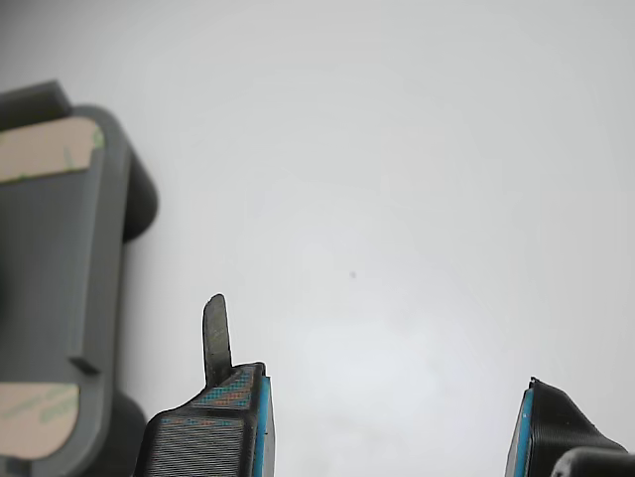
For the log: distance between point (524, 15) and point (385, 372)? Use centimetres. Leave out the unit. 22.8
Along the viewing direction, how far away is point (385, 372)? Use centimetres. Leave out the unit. 28.8
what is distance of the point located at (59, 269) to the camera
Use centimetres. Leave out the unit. 26.4
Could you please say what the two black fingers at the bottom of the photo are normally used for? Gripping and picking up objects
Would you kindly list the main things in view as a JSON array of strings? ["grey plastic object with beige patches", "left black gripper finger", "right black gripper finger", "white surface"]
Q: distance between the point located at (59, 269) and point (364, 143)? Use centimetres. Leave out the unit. 16.1
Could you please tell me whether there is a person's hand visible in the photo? No, there is no hand visible in the photo.
